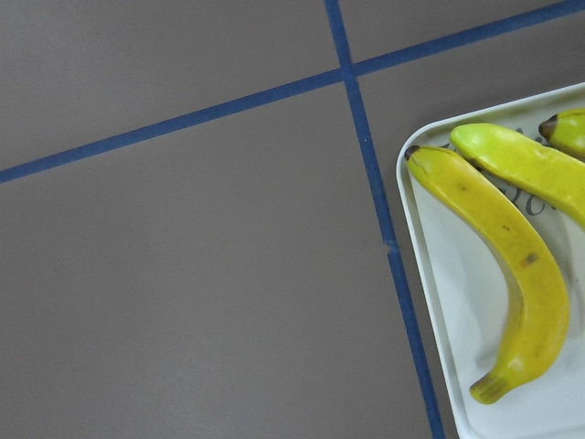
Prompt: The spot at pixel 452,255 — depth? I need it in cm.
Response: 32.4 cm

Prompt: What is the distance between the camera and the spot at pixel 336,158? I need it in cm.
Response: 32.7 cm

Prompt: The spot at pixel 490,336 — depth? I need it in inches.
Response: 12.9 in

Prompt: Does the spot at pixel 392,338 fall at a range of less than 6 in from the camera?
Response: No

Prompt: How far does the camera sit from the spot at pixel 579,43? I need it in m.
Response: 0.301 m

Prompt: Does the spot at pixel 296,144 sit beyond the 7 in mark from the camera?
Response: Yes

